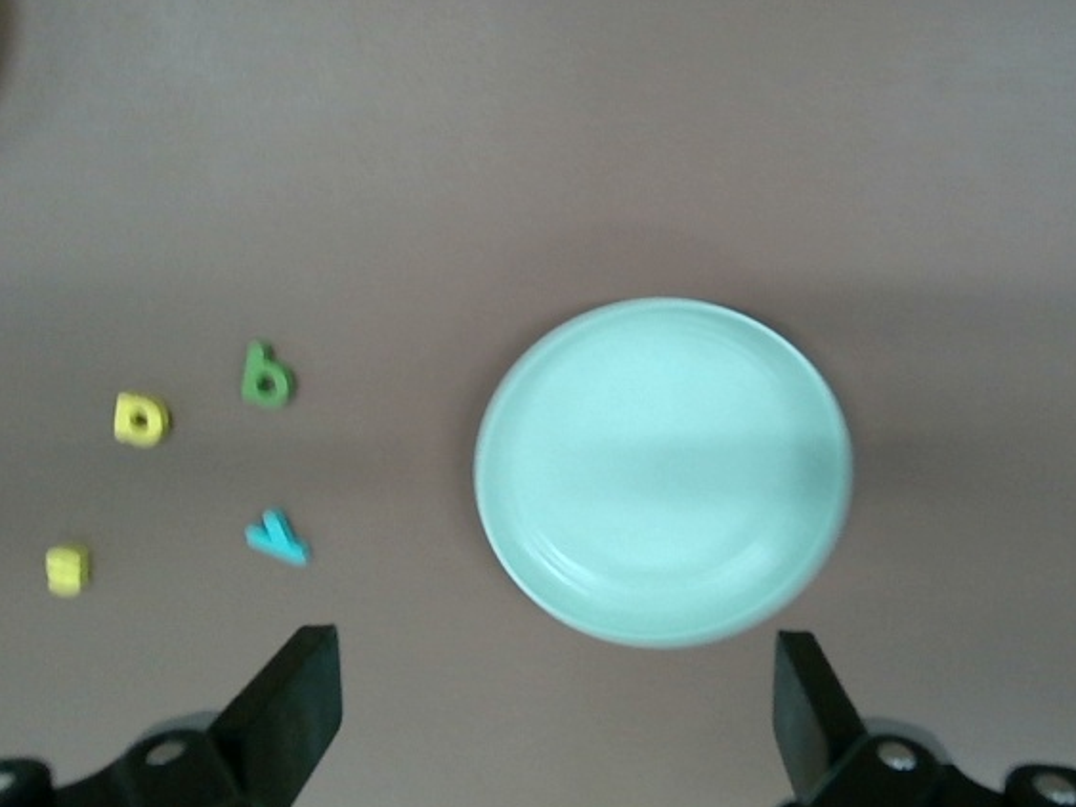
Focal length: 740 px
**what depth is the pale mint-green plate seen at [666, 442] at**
409 millimeters from the camera.

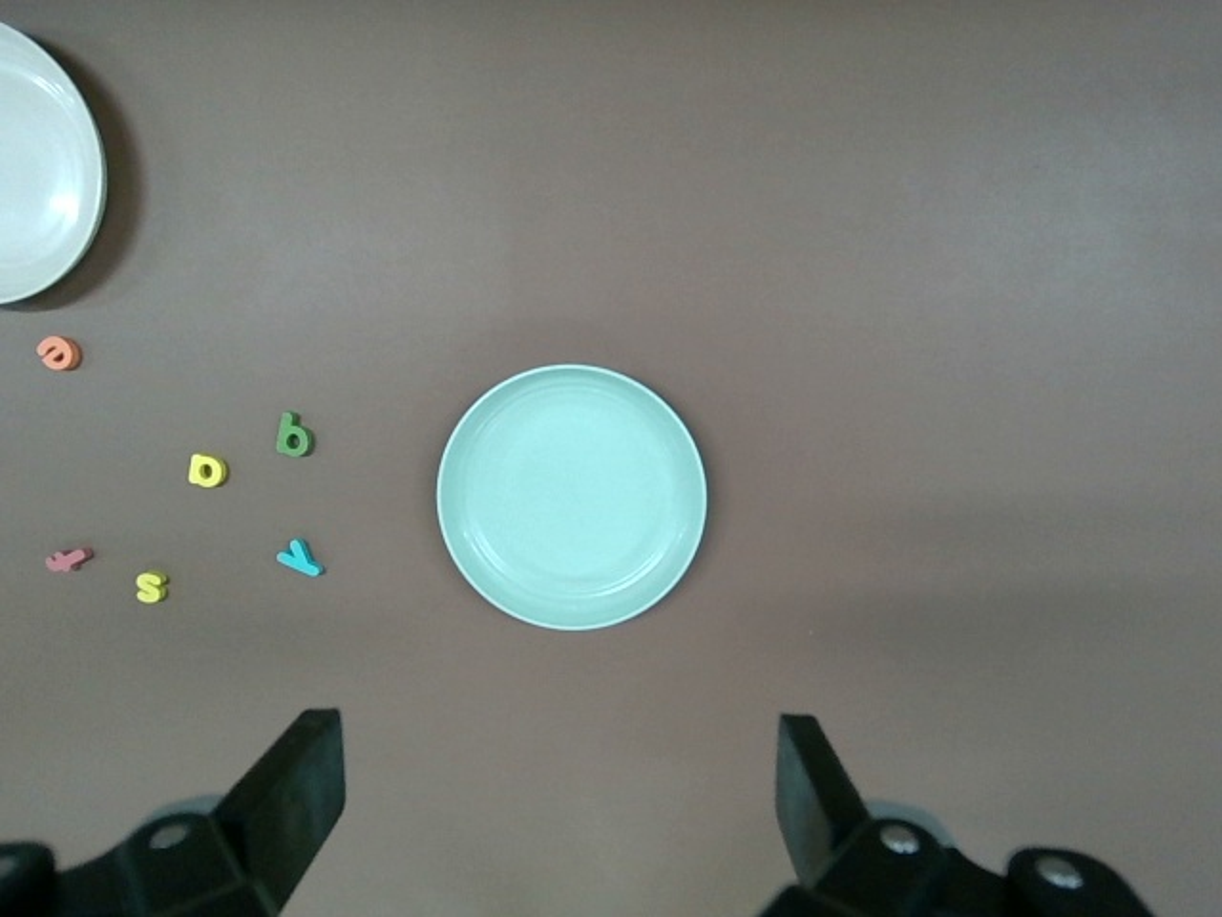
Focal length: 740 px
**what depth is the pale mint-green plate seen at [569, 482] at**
561 millimeters from the camera.

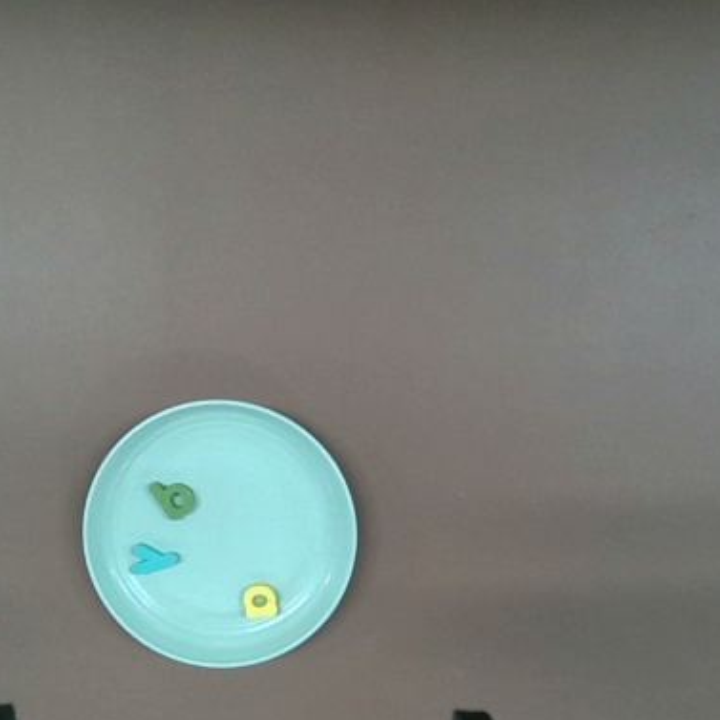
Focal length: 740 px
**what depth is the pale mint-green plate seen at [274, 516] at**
552 millimeters from the camera.

